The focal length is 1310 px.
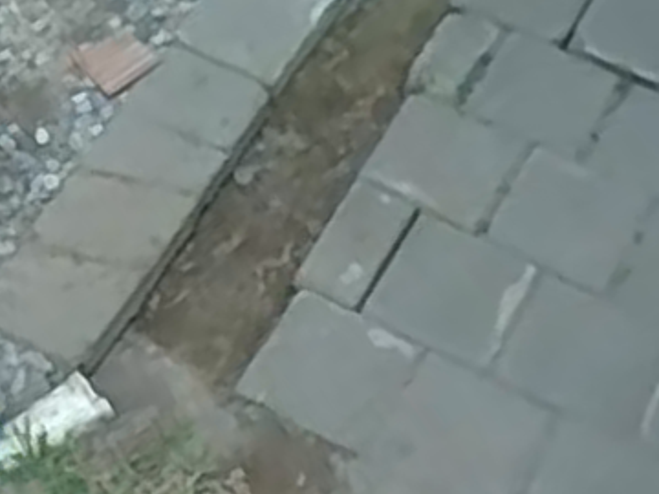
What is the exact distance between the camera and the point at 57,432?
1.727 meters

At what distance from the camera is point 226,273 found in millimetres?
1960

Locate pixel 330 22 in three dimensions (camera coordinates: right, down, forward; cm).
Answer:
(0.0, -37.3, 220.0)

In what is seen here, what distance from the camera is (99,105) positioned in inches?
79.68

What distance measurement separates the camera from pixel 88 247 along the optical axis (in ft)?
6.279

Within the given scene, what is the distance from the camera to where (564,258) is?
195.6 cm

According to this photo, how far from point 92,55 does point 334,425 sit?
0.729m

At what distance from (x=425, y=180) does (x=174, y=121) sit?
398 mm

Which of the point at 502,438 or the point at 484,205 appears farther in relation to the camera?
the point at 484,205

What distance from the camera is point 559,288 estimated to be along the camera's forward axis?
76.13 inches

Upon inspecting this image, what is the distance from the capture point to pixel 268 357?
1841 millimetres

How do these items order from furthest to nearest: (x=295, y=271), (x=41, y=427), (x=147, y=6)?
(x=147, y=6) → (x=295, y=271) → (x=41, y=427)

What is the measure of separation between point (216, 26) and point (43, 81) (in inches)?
11.99

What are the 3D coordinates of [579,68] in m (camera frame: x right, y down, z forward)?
(0.399, -0.285, 2.148)

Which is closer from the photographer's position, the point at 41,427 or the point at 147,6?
the point at 41,427

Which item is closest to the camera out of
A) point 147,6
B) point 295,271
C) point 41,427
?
point 41,427

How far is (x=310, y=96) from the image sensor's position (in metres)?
2.206

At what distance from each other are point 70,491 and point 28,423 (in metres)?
0.112

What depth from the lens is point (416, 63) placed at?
7.083 ft

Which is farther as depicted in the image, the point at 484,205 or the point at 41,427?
the point at 484,205

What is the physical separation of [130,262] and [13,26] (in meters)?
0.470

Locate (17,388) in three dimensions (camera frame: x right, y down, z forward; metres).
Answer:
(-0.429, 0.195, 1.761)

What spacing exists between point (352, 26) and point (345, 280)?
574mm
